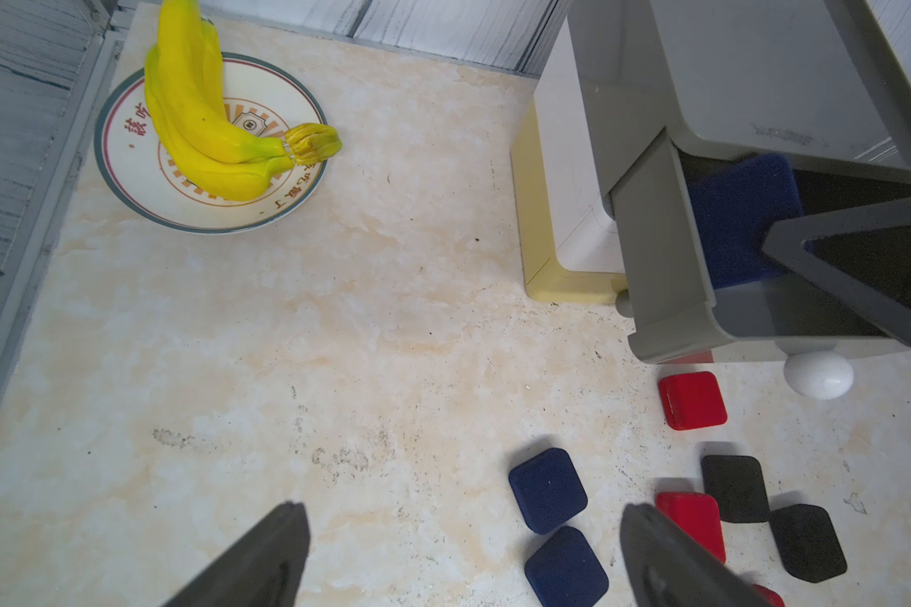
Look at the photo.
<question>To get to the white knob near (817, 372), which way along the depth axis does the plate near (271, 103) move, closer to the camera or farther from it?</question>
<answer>closer</answer>
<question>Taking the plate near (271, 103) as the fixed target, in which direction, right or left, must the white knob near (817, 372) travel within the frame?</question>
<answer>left</answer>
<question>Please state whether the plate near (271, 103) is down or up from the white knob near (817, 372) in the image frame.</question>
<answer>up</answer>
